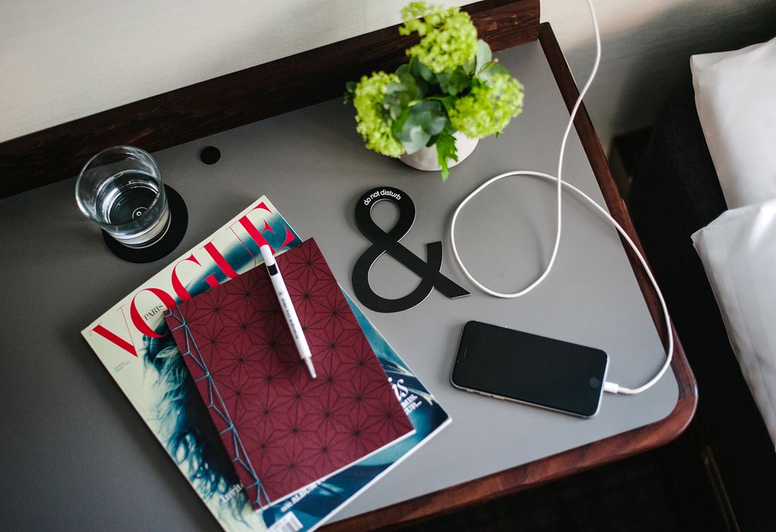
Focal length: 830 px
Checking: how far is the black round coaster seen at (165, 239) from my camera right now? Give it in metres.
0.824

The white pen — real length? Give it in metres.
0.130

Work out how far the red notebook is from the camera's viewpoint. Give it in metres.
0.762

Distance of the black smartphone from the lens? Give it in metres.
0.758

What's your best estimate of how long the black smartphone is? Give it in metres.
0.135

